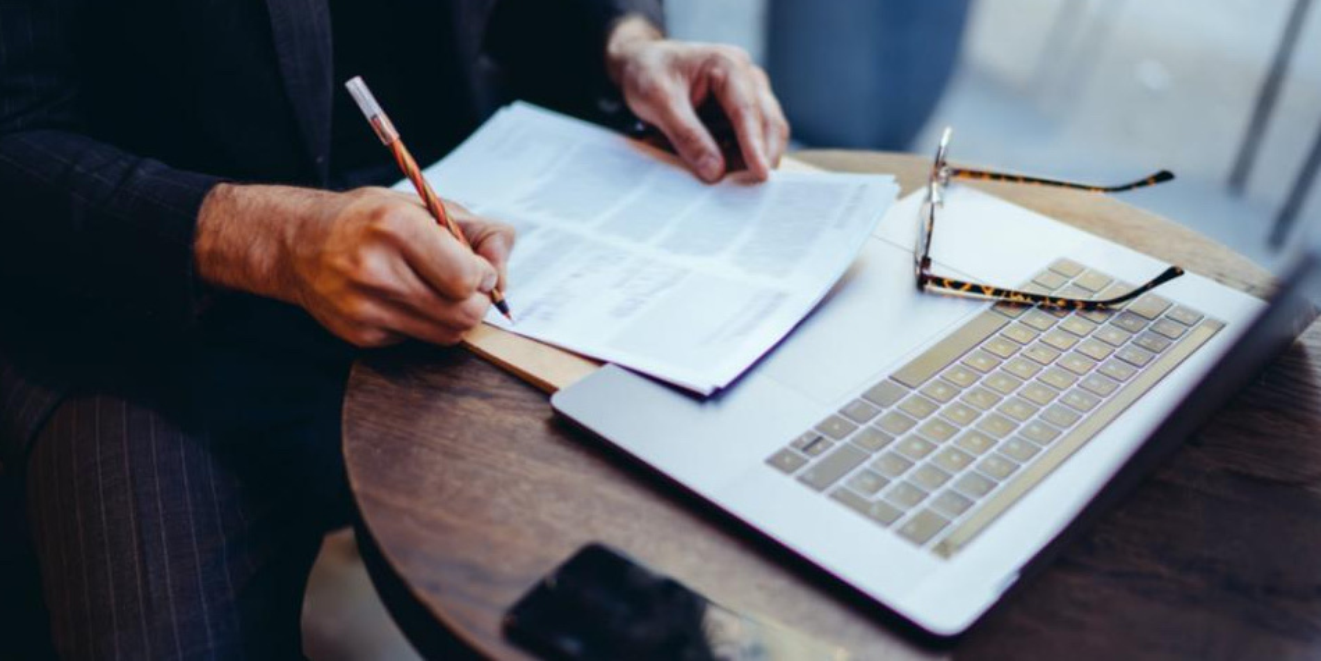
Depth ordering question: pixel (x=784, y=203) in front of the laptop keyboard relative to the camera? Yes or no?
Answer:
No
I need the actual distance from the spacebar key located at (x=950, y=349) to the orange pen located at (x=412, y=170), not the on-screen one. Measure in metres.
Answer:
0.298
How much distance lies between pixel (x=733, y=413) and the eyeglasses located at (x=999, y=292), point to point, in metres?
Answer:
0.185
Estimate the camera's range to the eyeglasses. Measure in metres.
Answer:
0.768
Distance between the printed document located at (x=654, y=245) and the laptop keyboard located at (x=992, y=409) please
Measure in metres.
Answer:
0.228
